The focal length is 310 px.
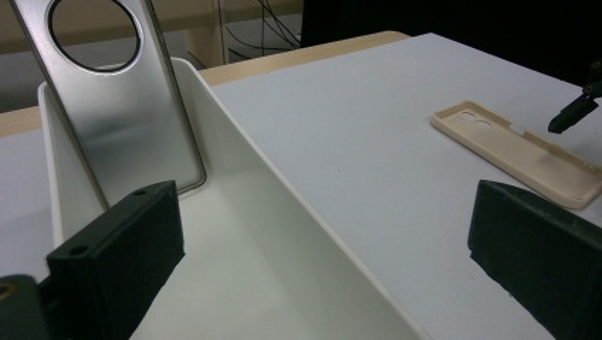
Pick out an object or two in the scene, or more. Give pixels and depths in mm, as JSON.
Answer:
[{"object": "grey metal stand", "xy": [121, 91], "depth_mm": 220}]

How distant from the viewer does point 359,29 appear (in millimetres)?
1448

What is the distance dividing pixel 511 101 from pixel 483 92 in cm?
3.8

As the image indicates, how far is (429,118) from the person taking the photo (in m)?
0.380

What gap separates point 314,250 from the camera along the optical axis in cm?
14.2

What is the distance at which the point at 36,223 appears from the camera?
231 mm

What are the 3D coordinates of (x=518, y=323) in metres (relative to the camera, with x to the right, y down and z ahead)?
(0.140, 0.098, 0.194)

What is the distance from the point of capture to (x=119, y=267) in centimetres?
6.5

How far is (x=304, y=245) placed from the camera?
0.151 meters

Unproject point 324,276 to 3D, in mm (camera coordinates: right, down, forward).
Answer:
(12, 50, 143)

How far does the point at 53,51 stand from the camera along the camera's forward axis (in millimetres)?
197

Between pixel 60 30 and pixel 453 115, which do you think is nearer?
pixel 453 115

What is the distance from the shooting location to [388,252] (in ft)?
0.745

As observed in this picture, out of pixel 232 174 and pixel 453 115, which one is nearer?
pixel 232 174

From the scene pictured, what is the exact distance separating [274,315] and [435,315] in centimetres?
10.2

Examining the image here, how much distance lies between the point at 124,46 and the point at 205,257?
96.61 inches

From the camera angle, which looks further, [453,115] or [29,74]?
[29,74]

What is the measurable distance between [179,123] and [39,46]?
0.096m
